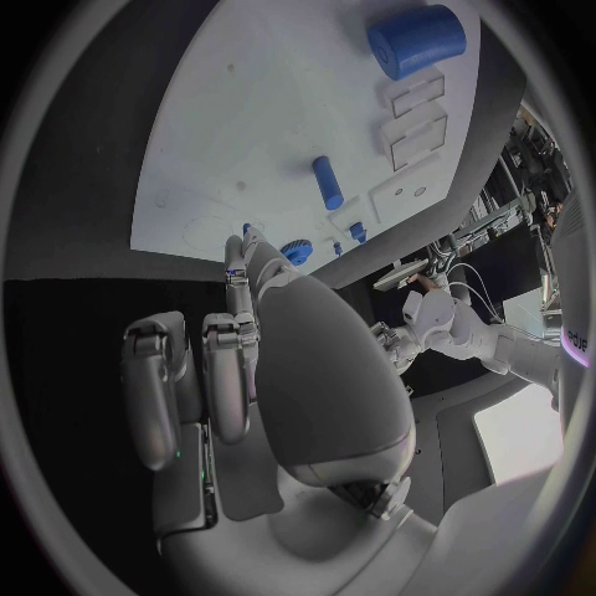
Pick the farther one: point (312, 155) or point (168, 266).
point (168, 266)
What is the Euclidean distance between point (325, 148) and point (286, 142)? Measure in inches.
approx. 1.5 inches
Looking at this photo, what's the depth of point (286, 142)? Measure in inches.
approx. 4.5 inches
Let me check the distance from point (312, 155) to point (168, 266). Measure in inches.
approx. 8.7 inches
How long would a straight line from point (190, 229) to point (337, 245) be? Measure in inches.
approx. 9.2 inches
Where along the depth axis is point (325, 148), counting from the camera? Measure in inches.
approx. 5.1 inches
what is distance of point (320, 275) to the camera
Measure in inches.
approx. 19.5 inches
How far does the camera sit from point (337, 245)? Measure in inches.
approx. 11.5 inches
